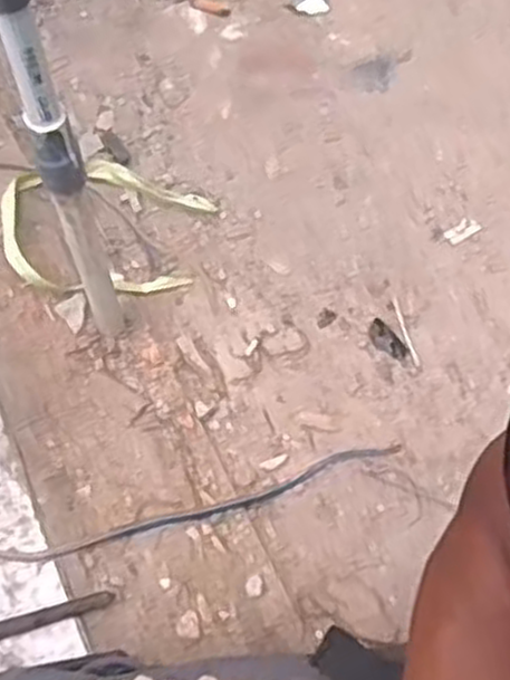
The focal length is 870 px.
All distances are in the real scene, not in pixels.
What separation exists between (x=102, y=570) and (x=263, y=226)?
1.304 ft

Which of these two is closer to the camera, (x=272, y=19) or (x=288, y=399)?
(x=288, y=399)

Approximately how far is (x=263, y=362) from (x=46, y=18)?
547mm

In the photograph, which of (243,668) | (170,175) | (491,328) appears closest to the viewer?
(243,668)

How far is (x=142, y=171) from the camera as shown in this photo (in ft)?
3.126

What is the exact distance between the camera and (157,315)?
2.841ft

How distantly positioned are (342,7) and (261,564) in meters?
0.682

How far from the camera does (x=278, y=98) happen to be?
100.0 centimetres

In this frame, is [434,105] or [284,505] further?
[434,105]

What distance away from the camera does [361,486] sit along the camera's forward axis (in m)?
0.801

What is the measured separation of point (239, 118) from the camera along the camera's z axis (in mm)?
988

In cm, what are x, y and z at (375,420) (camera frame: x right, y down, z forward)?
(11.2, 7.4, 82.8)

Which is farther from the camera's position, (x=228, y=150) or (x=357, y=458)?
(x=228, y=150)

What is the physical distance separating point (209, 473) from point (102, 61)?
53.9cm

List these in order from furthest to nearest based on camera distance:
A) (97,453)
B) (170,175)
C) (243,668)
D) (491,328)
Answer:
(170,175), (491,328), (97,453), (243,668)

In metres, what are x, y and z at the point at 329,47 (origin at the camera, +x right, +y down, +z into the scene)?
(0.091, -0.353, 1.033)

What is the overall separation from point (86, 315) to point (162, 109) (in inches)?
12.04

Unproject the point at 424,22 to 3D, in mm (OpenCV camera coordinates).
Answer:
(205, -382, 1038)

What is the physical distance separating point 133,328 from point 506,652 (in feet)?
1.842

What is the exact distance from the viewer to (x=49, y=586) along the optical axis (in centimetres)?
69.6

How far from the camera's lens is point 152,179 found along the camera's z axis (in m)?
0.942

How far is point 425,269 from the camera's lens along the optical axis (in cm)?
89.8

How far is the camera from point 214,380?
844mm
